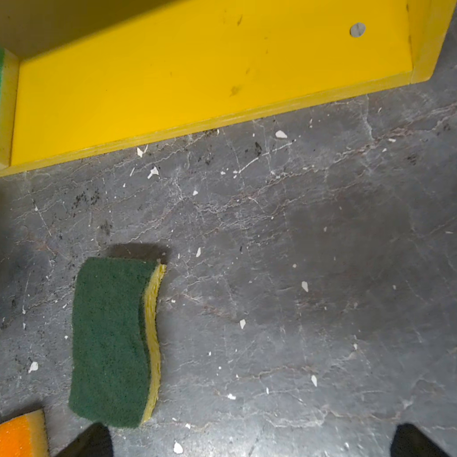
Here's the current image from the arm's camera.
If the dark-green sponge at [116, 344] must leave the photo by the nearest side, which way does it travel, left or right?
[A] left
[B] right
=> [A] left
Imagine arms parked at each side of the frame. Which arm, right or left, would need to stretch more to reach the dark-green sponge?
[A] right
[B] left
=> [A] right
